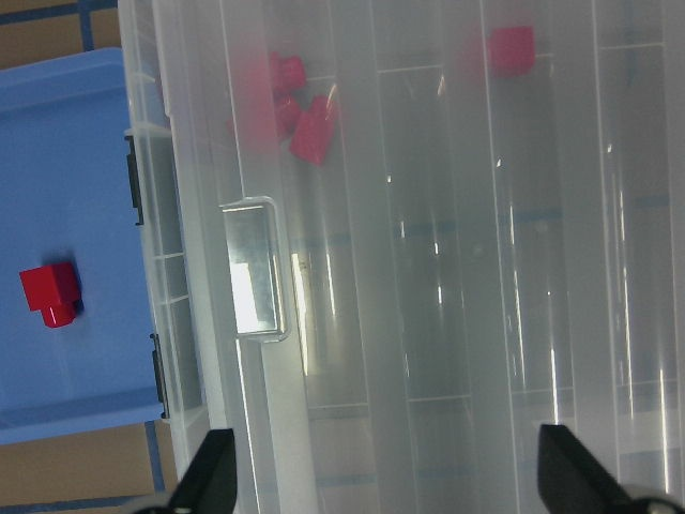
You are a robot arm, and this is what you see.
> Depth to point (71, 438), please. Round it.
roughly 49 centimeters
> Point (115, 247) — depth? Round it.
roughly 47 centimeters
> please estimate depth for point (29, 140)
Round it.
roughly 46 centimeters
